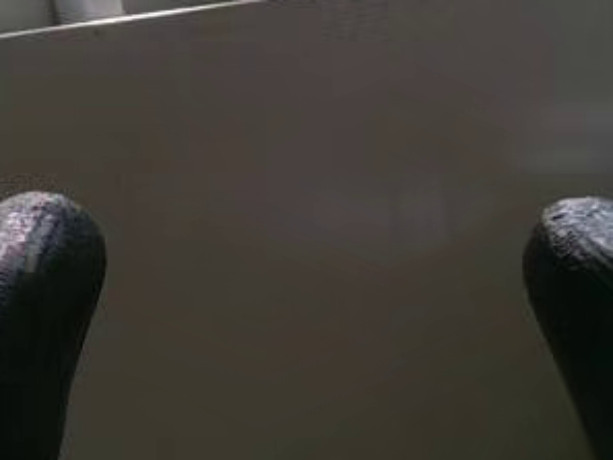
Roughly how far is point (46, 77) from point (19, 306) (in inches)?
8.90

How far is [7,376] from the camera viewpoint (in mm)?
70

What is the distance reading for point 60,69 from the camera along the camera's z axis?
0.935 feet

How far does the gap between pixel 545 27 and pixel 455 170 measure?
119 millimetres

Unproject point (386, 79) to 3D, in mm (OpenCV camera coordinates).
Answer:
(38, -73, 401)

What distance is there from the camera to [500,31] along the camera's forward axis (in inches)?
18.18

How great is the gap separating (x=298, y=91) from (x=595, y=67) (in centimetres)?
25.9

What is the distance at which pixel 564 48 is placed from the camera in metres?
0.508

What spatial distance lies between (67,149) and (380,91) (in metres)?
0.167

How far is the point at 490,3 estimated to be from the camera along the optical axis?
452 mm

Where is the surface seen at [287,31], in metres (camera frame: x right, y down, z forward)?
(-0.009, -0.086, 0.354)

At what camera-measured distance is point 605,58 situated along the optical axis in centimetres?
54.4

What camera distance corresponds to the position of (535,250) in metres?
0.103

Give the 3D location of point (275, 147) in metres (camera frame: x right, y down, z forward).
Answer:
(-0.014, -0.036, 0.356)

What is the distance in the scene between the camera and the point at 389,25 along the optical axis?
15.70 inches

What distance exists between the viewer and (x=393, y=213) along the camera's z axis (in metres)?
0.414
